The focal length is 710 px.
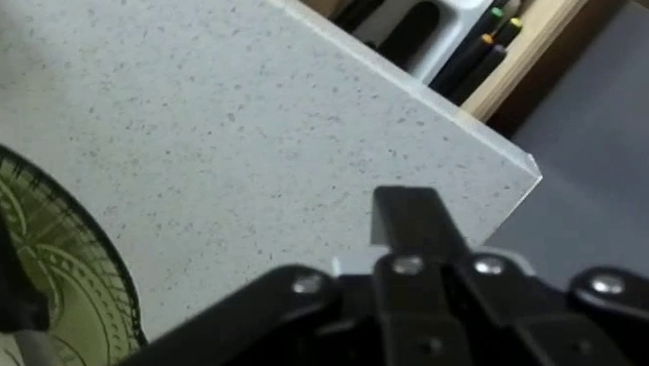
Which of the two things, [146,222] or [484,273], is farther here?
[146,222]

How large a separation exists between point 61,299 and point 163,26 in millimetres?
168

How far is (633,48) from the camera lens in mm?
464

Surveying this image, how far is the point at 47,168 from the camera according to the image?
0.463m

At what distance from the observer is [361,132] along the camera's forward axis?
44.2cm

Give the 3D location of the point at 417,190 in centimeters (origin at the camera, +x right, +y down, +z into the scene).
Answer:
(2.1, 0.2, 16.6)

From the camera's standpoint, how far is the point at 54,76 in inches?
17.13

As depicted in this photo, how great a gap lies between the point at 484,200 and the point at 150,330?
253mm

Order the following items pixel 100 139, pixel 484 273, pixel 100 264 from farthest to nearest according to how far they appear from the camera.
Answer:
pixel 100 139, pixel 100 264, pixel 484 273

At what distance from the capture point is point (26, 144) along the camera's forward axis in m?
0.456

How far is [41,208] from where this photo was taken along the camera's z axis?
1.128ft

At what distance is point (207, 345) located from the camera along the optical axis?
4.10 inches

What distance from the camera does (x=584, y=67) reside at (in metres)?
0.499

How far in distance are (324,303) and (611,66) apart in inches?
16.25

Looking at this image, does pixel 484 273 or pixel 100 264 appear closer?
pixel 484 273

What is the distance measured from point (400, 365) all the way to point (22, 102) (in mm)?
410

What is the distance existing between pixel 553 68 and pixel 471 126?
4.49 inches

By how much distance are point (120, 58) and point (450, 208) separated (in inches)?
8.95

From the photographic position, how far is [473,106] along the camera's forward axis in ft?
1.665

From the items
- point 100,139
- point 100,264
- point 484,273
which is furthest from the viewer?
point 100,139

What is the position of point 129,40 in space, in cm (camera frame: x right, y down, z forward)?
(-11.8, -8.6, 42.3)

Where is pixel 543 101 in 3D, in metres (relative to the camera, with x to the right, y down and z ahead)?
(0.155, -0.058, 0.521)

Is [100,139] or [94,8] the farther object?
[100,139]
